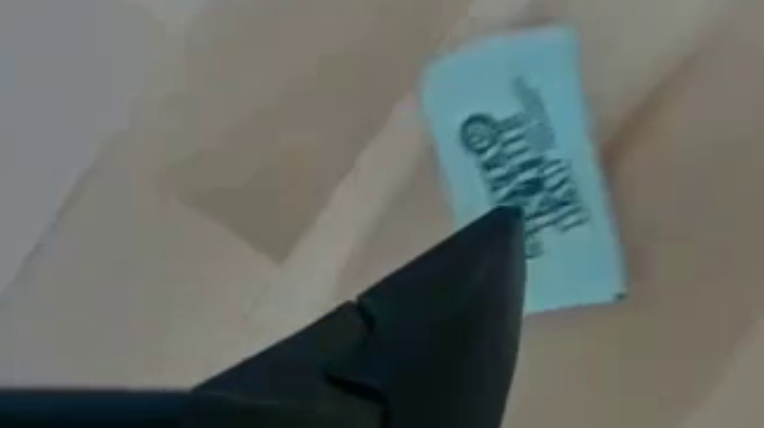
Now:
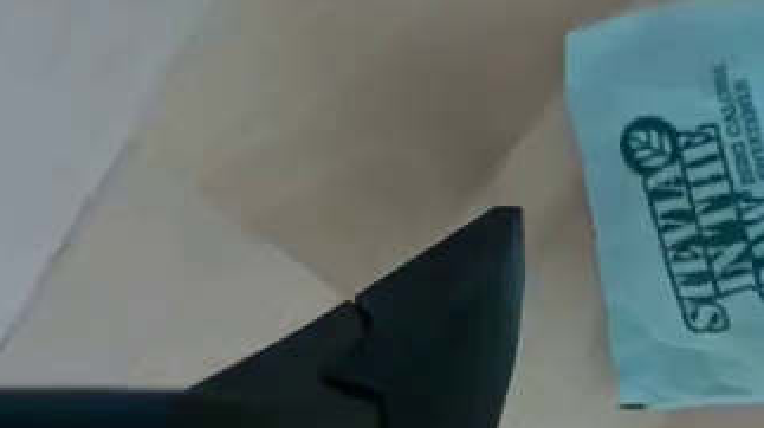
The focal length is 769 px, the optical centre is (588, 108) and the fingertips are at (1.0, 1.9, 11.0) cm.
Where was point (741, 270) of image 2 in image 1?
[544, 211]
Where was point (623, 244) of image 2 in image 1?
[470, 203]
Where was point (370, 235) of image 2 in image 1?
[284, 207]
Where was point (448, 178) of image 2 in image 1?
[333, 161]
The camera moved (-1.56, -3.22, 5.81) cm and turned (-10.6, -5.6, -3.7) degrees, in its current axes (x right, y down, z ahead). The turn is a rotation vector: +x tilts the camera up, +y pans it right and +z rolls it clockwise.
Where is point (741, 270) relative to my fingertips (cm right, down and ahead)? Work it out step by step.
Match in image 1: (544, 211)
Lens distortion: small
With the camera's turn undone = (544, 211) rotated by (10.6, 5.6, 3.7) degrees = (618, 67)
Shift in y = 67 − 270 = -203 px
Pixels from centre = 67 − 108 = -41 px
Depth = (focal length × move down − pixels from centre × move ahead) / shift = (769 × (-3.22) − (-41) × 5.81) / (-203) = (-2476.18 − (-238.21)) / (-203) = -2237.97 / (-203) = 11.0 cm
Right of the camera = (x − centre x) × depth / focal length = (741 − 588) × 11.0 / 769 = 2.2 cm
Down from the camera = (y − centre y) × depth / focal length = (270 − 108) × 11.0 / 769 = 2.3 cm
From the fingertips = (right, down, depth) − fingertips = (2.2, 2.3, 11.0) − (1.0, 1.9, 11.0) = (1.2, 0.4, 0.0) cm
Between the fingers? yes
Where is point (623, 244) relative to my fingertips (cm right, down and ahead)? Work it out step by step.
Match in image 1: (470, 203)
Lens distortion: small
With the camera's turn undone = (470, 203) rotated by (10.6, 5.6, 3.7) degrees = (545, 55)
Shift in y = 55 − 244 = -189 px
Pixels from centre = 55 − 108 = -53 px
Depth = (focal length × move down − pixels from centre × move ahead) / shift = (769 × (-3.22) − (-53) × 5.81) / (-189) = (-2476.18 − (-307.93)) / (-189) = -2168.25 / (-189) = 11.5 cm
Right of the camera = (x − centre x) × depth / focal length = (623 − 588) × 11.5 / 769 = 0.5 cm
Down from the camera = (y − centre y) × depth / focal length = (244 − 108) × 11.5 / 769 = 2.0 cm
From the fingertips = (right, down, depth) − fingertips = (0.5, 2.0, 11.5) − (1.0, 1.9, 11.0) = (-0.5, 0.1, 0.5) cm
Between the fingers? yes
